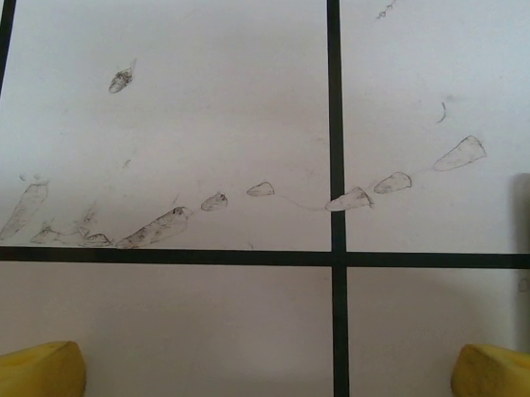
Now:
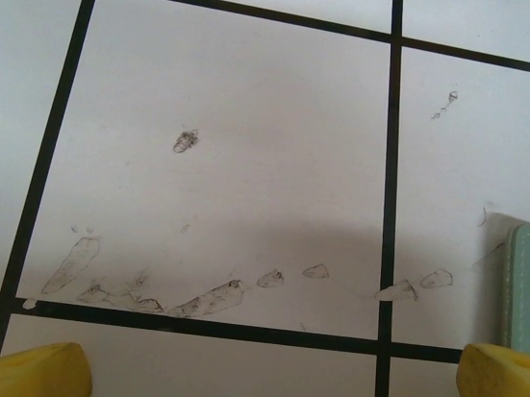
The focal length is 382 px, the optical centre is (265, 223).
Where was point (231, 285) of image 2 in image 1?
[175, 213]
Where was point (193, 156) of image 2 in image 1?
[129, 94]
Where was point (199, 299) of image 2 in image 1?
[145, 229]
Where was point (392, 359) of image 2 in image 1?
[349, 268]
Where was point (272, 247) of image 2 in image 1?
[214, 171]
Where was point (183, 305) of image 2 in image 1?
[130, 236]
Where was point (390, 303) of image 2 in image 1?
[342, 212]
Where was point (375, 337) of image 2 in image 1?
[329, 249]
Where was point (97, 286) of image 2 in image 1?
[48, 228]
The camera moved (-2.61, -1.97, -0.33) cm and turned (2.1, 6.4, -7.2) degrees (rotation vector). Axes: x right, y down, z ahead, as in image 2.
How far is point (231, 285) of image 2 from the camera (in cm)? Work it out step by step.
Match in image 1: (175, 213)
Lens distortion: small
Corrected for the turn = (175, 213) rotated by (-2.1, -6.4, 7.2) degrees = (130, 213)
Disparity in x = 130 - 231 = -101 px
Pixels from centre = 130 - 265 = -135 px
Depth = (focal length * move right - pixels from centre * move ahead) / disparity = (382 * (-2.61) - (-135) * (-0.33)) / (-101) = (-997.02 - 44.55) / (-101) = -1041.57 / (-101) = 10.3 cm
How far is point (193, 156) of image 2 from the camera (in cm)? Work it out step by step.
Match in image 1: (129, 94)
Lens distortion: small
Corrected for the turn = (129, 94) rotated by (-2.1, -6.4, 7.2) degrees = (98, 85)
Disparity in x = 98 - 193 = -95 px
Pixels from centre = 98 - 265 = -167 px
Depth = (focal length * move right - pixels from centre * move ahead) / disparity = (382 * (-2.61) - (-167) * (-0.33)) / (-95) = (-997.02 - 55.11) / (-95) = -1052.13 / (-95) = 11.1 cm
